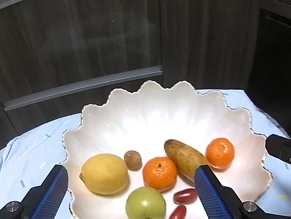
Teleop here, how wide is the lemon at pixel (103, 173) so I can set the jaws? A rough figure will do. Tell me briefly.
I'd put it at 6 centimetres.

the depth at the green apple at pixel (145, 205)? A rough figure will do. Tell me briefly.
Estimated at 20 centimetres.

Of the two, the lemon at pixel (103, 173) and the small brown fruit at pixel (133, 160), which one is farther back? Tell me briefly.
It would be the small brown fruit.

